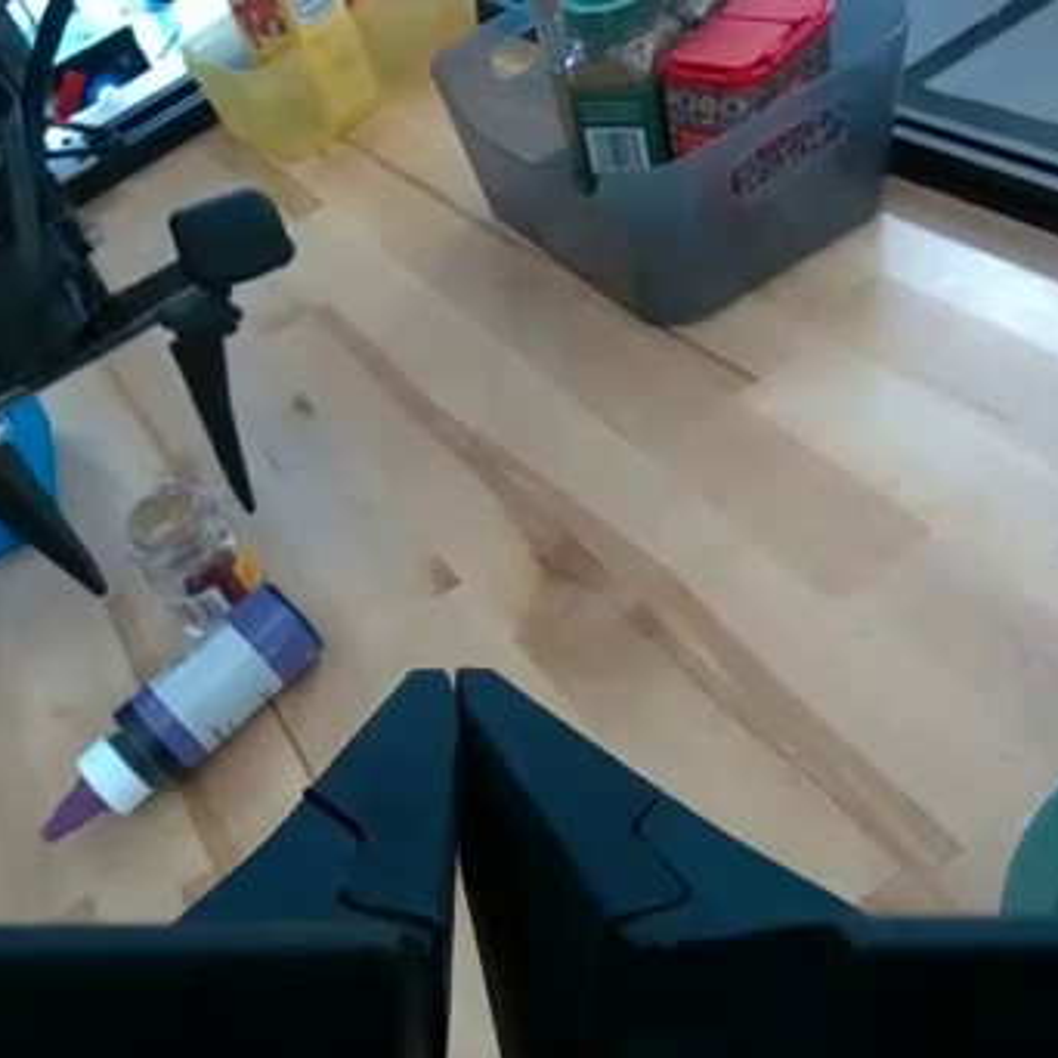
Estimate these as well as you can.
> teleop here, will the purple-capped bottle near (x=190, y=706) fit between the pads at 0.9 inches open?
No.
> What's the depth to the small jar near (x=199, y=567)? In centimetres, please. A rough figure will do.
39 centimetres.
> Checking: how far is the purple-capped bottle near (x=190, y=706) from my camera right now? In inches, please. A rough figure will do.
14 inches.
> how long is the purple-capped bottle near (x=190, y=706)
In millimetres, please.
119 millimetres.
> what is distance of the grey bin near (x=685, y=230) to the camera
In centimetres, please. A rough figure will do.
40 centimetres.
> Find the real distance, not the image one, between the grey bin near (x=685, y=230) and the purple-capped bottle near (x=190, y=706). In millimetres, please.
265 millimetres.
